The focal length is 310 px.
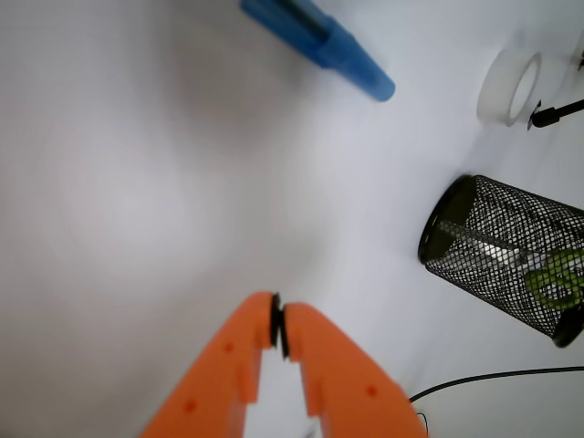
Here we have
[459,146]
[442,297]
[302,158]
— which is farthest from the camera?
[442,297]

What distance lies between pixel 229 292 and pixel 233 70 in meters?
0.074

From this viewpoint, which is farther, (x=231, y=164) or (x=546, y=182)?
(x=546, y=182)

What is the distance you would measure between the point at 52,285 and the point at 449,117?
191mm

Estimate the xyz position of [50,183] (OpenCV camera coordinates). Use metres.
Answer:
(-0.051, -0.008, 0.063)

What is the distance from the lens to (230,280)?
0.112 meters

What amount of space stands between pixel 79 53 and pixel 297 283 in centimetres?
11.1

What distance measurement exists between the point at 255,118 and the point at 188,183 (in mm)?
27

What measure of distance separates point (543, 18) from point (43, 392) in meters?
0.336

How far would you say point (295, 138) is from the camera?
0.337 feet

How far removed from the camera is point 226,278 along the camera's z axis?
11.0cm

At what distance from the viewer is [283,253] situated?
126mm

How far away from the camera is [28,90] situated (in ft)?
0.180

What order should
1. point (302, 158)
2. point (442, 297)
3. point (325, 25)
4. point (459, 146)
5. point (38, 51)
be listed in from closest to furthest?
point (38, 51)
point (325, 25)
point (302, 158)
point (459, 146)
point (442, 297)

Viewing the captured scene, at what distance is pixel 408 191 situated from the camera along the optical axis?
0.183 meters

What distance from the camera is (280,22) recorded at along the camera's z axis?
3.00 inches

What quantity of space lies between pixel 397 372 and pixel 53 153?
433 mm

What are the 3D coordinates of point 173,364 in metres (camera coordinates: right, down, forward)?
(-0.045, 0.049, 0.110)

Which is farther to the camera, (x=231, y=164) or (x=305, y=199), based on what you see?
(x=305, y=199)

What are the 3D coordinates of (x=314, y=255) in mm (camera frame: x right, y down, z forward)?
(6, 14, 143)

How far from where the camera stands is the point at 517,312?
0.210 meters

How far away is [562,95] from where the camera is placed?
364 mm

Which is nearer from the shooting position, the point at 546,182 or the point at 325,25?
the point at 325,25
